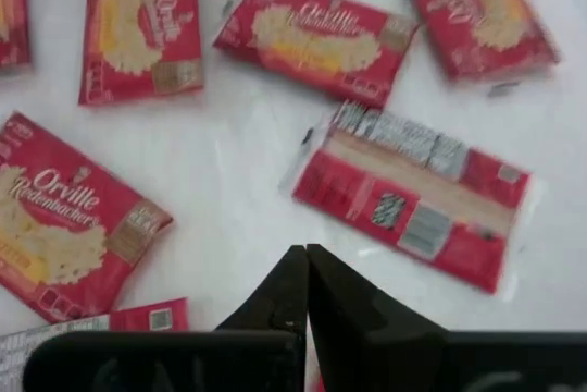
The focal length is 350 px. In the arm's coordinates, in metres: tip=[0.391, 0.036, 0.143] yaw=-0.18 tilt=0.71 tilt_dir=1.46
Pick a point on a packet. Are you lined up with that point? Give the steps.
Packet: pixel (32, 210)
Going straight down, the gripper lands at: (296, 296)
Error right in the picture ≈ -0.189 m
Error up in the picture ≈ 0.056 m
Picture right, in the arm's axes = (cos(yaw), sin(yaw)) = (cos(-0.18), sin(-0.18)) = (0.984, -0.179)
Picture up, in the arm's axes = (-sin(yaw), cos(yaw)) = (0.179, 0.984)
Move = error right * picture right + error up * picture up = -0.189 * (0.984, -0.179) + 0.056 * (0.179, 0.984) = (-0.176, 0.089) m
Target = tip + move = (0.391, 0.036) + (-0.176, 0.089) = (0.215, 0.125) m
Distance to move = sqrt((-0.176)^2 + 0.089^2) = 0.197 m
Lined up (within 0.02 m)? 0.197 >= 0.02, so no
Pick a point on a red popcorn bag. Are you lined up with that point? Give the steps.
Red popcorn bag: pixel (142, 45)
Going straight down, the gripper lands at: (296, 296)
Error right in the picture ≈ -0.129 m
Error up in the picture ≈ 0.205 m
Picture right, in the arm's axes = (cos(yaw), sin(yaw)) = (cos(-0.18), sin(-0.18)) = (0.984, -0.179)
Picture up, in the arm's axes = (-sin(yaw), cos(yaw)) = (0.179, 0.984)
Move = error right * picture right + error up * picture up = -0.129 * (0.984, -0.179) + 0.205 * (0.179, 0.984) = (-0.090, 0.225) m
Target = tip + move = (0.391, 0.036) + (-0.090, 0.225) = (0.301, 0.261) m
Distance to move = sqrt((-0.090)^2 + 0.225^2) = 0.242 m
Lined up (within 0.02 m)? 0.242 >= 0.02, so no
